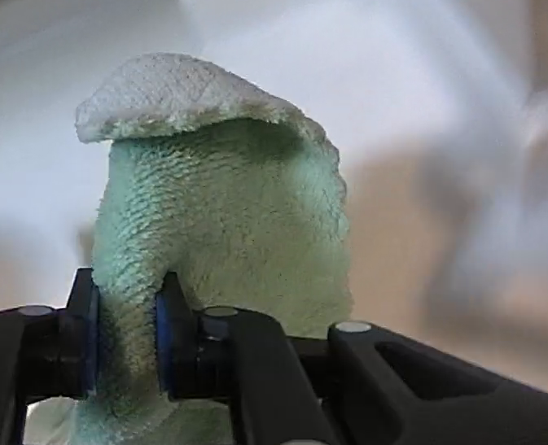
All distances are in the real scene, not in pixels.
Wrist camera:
the spot at pixel x=522, y=41 distance from the spot at pixel x=377, y=9:
21.7 centimetres
the spot at pixel x=377, y=9 vs the spot at pixel x=120, y=224 depth delta:
31.4 centimetres
camera-to-spot at pixel x=362, y=88 distance:
39.3 centimetres
lens-to-spot at pixel x=54, y=209 distance:
40.9 centimetres
closest to lens, the spot at pixel x=522, y=41 or the spot at pixel x=44, y=61:
the spot at pixel x=522, y=41
